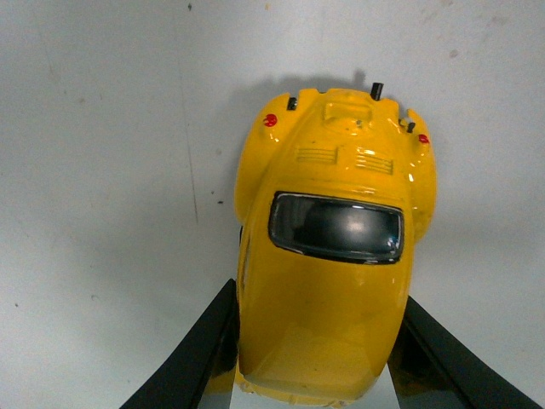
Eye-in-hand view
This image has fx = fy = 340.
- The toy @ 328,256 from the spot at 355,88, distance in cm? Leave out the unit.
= 4.1
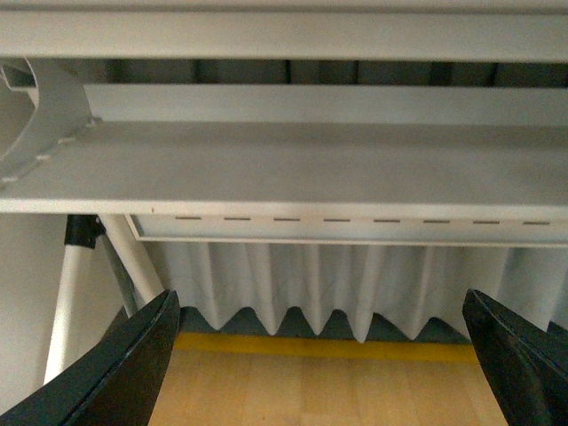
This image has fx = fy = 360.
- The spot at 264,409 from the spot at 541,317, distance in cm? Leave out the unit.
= 57.7
